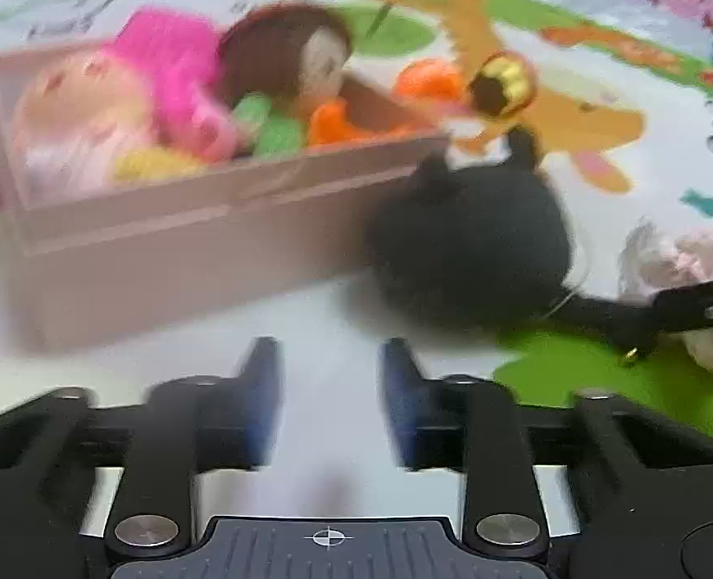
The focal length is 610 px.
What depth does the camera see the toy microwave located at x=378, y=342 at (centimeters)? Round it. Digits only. not in frame
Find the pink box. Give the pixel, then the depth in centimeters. x=194, y=229, 22 cm
